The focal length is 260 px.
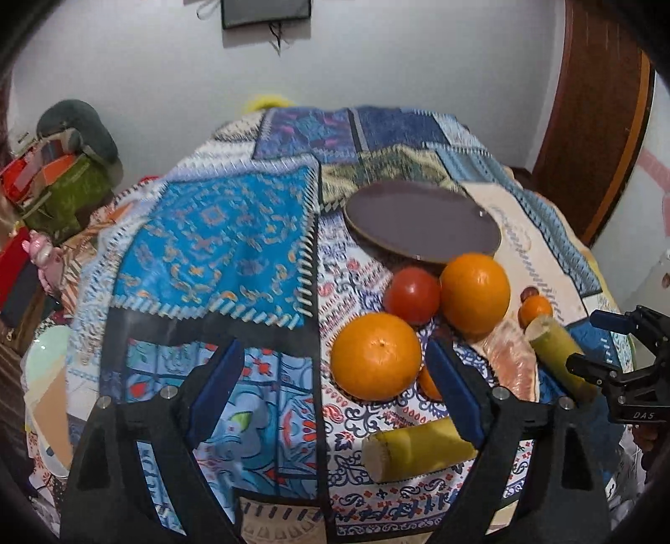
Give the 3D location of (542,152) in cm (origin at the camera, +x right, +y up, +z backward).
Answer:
(170.3, 97.4, -144.7)

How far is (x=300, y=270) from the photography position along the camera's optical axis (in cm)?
24.3

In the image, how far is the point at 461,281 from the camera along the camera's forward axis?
17.5cm

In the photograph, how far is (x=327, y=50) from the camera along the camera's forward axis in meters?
0.899

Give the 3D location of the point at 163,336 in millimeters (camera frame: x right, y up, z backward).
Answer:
(-158, -61, -192)

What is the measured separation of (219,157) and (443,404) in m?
0.474

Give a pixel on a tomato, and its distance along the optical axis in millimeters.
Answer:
[413,294], 189 millimeters

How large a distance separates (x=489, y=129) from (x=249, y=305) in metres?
1.950

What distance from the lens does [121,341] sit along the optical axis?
17.1cm

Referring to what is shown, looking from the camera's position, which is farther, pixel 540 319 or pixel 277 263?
pixel 277 263

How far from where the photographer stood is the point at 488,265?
174mm

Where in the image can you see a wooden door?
(594, 117)

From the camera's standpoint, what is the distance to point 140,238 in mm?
224

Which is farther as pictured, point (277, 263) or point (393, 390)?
point (277, 263)

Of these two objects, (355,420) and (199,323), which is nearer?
(355,420)

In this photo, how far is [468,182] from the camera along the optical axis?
0.397 metres

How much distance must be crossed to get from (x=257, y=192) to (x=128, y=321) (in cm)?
23.4

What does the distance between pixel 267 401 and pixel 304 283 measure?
11.4 centimetres

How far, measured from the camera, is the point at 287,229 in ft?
0.947

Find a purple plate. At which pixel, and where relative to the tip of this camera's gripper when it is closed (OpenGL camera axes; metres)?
(423,221), offset (0.108, 0.094, -0.172)
